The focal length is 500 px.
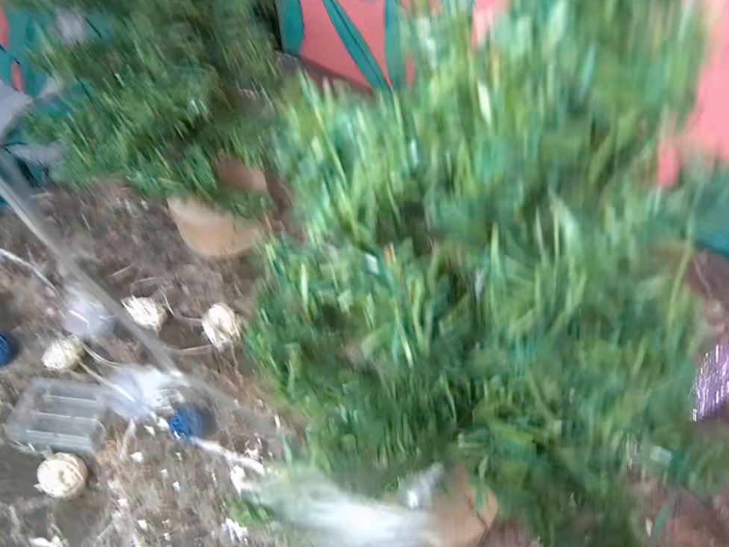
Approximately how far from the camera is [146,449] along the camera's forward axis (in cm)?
43.3

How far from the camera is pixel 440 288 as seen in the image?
17.3cm

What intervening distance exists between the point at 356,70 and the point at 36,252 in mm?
517

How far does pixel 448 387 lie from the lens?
0.197 meters

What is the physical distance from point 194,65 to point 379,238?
279 millimetres

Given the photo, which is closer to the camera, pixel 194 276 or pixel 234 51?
pixel 234 51

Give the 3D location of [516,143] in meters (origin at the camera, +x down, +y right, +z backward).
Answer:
(-0.033, 0.042, -0.136)

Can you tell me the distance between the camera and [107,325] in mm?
516

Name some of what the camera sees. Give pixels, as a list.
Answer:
- string light (336, 510)

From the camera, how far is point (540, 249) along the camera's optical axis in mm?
145

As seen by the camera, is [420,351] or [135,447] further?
[135,447]

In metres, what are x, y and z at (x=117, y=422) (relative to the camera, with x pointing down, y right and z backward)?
(0.123, -0.217, -0.449)

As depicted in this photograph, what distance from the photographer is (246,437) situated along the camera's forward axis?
0.438 meters

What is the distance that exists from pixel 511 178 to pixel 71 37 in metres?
0.410

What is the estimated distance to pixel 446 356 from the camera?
187 mm

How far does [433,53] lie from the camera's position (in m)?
0.150

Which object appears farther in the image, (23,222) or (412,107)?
(23,222)

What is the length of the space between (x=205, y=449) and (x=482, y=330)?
33.1 cm
